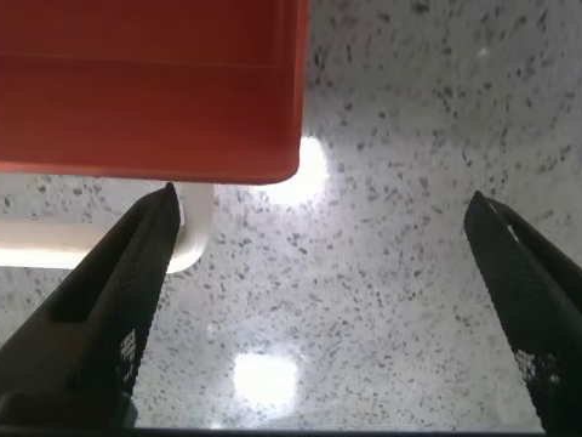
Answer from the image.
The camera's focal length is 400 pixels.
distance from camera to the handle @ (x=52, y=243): 12.6 cm
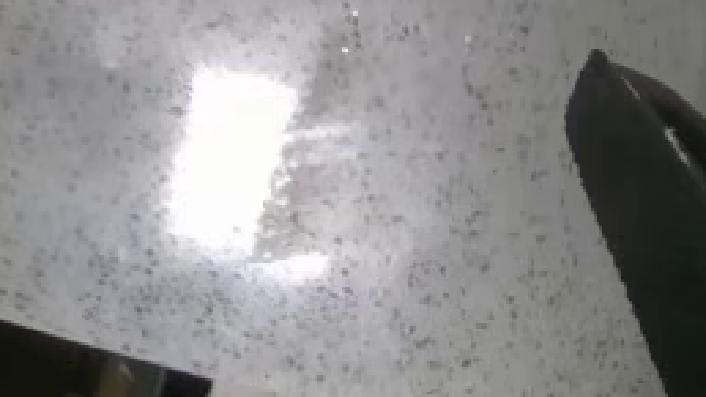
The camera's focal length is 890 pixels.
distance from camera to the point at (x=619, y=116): 11.8 cm
